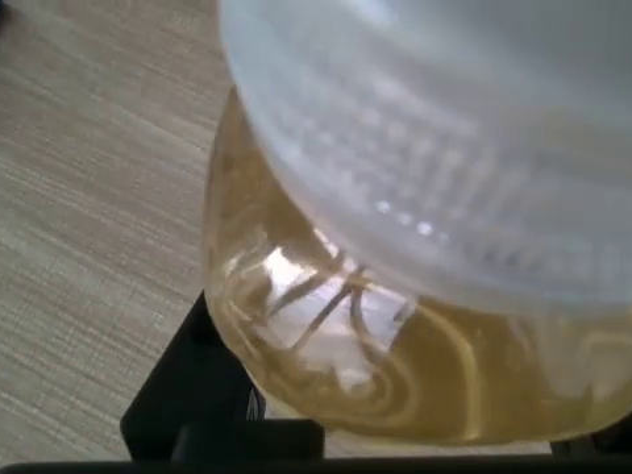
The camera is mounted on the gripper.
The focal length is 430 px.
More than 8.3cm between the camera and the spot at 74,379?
Yep
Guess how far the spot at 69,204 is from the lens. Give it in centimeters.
21.0
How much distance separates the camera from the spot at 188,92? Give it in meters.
0.218
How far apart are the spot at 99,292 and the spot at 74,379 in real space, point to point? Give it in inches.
1.5
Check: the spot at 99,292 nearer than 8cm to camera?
Nope
